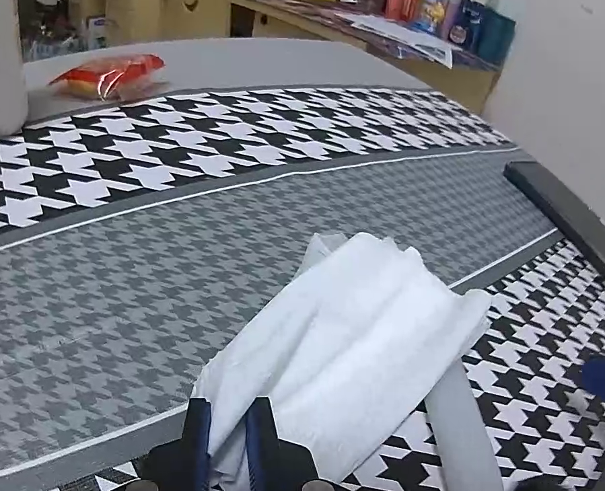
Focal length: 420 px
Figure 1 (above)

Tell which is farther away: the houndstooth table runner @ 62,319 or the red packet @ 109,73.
I'd go with the red packet.
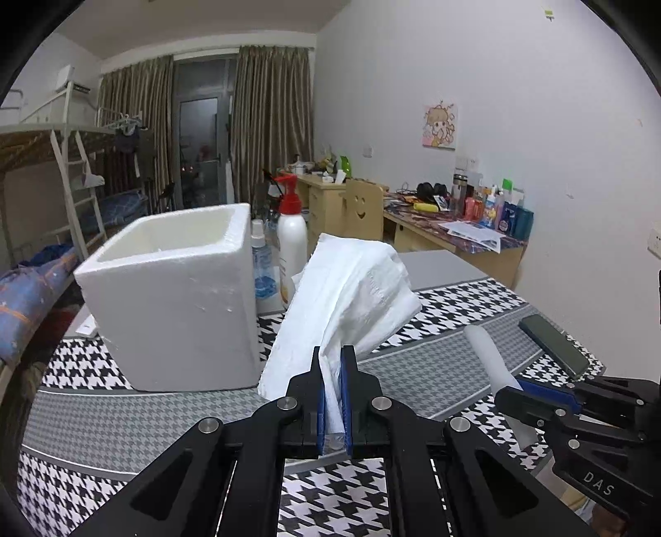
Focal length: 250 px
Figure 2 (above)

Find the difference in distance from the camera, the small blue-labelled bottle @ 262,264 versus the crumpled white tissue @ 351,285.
Roughly 25.9 cm.
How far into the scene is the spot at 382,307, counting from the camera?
It's 14.0 cm away.
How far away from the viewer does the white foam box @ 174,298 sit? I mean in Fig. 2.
Estimated at 17.8 cm.
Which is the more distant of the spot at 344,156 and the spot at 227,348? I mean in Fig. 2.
The spot at 344,156, by depth.
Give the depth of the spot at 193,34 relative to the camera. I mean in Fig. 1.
I'd say 101.1 cm.
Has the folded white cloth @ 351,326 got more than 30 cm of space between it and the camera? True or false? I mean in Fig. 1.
false
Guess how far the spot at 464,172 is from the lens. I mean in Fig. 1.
Maybe 31.3 cm.
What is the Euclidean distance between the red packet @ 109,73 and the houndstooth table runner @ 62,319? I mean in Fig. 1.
They're about 21.1 cm apart.
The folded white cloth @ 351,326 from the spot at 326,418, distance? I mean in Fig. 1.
Roughly 3.6 cm.
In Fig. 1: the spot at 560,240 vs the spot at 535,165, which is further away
Probably the spot at 535,165.
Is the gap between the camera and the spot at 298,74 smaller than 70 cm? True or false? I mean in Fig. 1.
true
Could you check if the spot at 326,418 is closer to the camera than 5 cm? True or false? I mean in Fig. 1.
false
